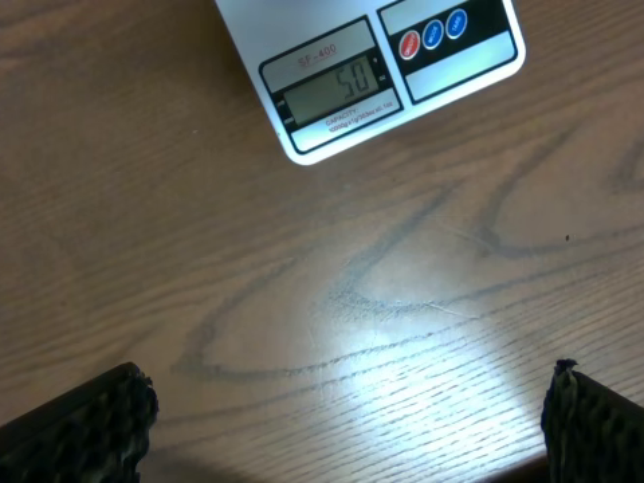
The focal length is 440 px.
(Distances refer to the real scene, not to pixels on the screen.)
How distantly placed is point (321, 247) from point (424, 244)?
0.066 metres

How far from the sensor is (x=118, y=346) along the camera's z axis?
29.8cm

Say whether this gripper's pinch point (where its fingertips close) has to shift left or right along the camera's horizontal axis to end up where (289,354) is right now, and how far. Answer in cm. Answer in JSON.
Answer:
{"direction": "left", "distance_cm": 2.7}

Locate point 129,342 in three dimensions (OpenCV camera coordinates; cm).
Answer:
(-12.7, 6.7, 29.7)

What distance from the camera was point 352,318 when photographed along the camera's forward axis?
285 mm

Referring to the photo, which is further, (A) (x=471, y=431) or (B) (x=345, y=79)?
(A) (x=471, y=431)

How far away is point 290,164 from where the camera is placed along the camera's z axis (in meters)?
0.275

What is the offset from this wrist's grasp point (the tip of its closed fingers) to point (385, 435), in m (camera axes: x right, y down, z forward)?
(0.038, 0.099, 0.199)

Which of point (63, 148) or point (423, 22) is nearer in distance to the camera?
point (423, 22)

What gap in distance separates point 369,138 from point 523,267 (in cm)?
13.0

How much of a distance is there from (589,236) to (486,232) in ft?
0.222

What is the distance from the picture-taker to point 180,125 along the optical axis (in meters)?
0.276

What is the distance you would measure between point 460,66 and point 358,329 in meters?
0.173

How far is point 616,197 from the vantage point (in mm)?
264

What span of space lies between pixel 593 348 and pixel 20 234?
382 mm

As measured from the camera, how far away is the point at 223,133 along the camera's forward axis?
275 millimetres

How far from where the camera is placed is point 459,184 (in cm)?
26.9

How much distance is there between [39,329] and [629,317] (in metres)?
0.391

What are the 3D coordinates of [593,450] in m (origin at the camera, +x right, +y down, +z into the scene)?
(0.052, 0.040, 0.080)

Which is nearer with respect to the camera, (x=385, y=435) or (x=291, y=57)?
(x=291, y=57)

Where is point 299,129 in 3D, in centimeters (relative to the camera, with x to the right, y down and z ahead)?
(-1.2, -6.5, 25.4)

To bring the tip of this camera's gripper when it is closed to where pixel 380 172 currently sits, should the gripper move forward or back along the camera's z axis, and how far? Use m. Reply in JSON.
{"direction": "forward", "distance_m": 0.177}

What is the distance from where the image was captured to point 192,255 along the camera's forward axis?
28.6 centimetres

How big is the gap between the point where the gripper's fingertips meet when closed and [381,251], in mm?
188

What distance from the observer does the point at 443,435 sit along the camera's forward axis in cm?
29.2
